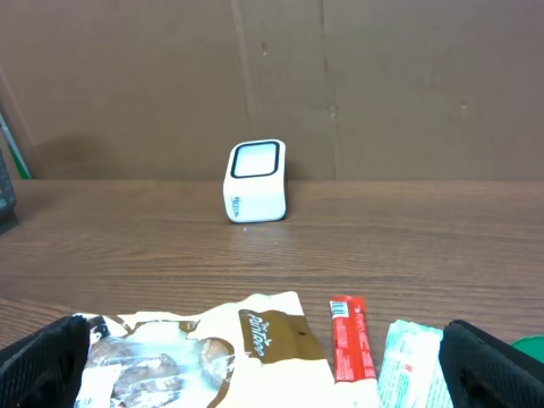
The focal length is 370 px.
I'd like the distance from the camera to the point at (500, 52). 48.2 cm
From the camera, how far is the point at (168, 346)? 31.9 cm
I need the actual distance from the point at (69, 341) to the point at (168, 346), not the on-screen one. 25.3 cm
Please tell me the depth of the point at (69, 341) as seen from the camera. 8.7 cm
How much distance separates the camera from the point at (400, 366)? 26.1 cm
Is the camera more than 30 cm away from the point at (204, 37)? yes
